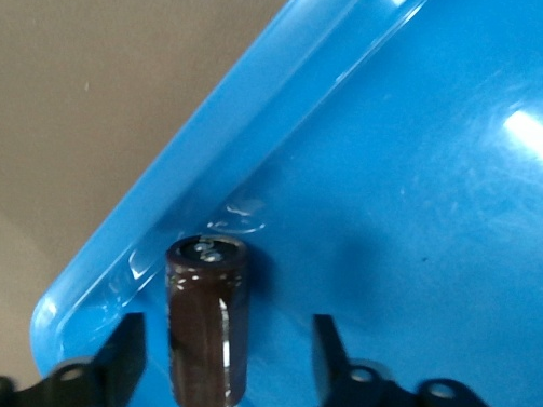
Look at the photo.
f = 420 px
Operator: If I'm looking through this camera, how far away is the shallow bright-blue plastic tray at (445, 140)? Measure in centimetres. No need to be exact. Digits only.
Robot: 13
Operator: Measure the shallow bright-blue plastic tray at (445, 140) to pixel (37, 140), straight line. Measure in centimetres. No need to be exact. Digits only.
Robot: 16
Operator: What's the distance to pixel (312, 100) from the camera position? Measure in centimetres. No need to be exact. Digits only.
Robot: 13
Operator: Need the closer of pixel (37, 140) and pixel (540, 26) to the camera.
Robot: pixel (540, 26)
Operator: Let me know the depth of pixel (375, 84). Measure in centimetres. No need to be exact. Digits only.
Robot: 13
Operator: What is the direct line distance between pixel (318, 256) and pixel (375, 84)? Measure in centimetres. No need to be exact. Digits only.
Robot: 6
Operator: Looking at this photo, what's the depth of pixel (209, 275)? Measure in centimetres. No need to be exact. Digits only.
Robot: 13
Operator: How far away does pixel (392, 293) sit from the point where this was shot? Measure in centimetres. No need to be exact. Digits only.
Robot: 15
